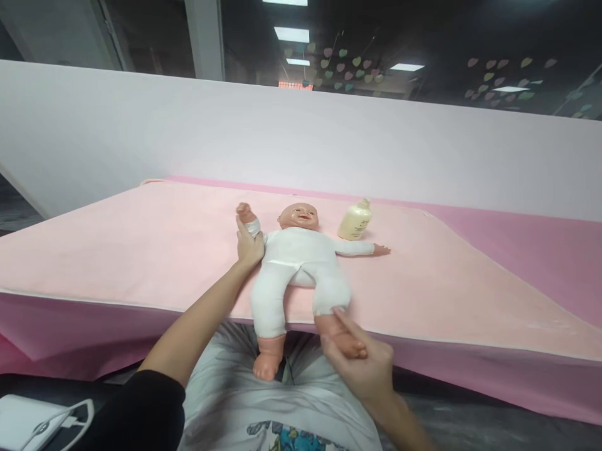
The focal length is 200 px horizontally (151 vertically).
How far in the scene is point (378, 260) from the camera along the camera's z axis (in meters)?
0.529

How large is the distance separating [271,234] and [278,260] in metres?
0.125

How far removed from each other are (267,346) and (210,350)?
27.3 centimetres

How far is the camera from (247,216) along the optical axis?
1.455ft

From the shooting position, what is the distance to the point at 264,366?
275 mm

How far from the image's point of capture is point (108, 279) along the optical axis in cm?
35.7

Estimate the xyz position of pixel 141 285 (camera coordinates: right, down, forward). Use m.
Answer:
(-0.312, 0.155, 0.357)

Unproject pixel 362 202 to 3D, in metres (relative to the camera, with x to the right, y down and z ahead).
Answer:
(0.163, -0.081, 0.536)

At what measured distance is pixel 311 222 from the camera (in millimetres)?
520

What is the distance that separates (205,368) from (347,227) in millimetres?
551

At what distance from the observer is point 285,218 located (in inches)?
21.04

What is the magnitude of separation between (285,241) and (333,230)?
0.232 meters

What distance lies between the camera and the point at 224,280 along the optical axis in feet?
1.146

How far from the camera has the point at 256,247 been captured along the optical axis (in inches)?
17.05

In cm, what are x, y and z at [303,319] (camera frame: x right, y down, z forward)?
(0.4, 22.3, 35.2)

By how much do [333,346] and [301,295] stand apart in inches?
6.39

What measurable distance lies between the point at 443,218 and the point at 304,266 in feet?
3.143

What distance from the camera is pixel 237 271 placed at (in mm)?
379
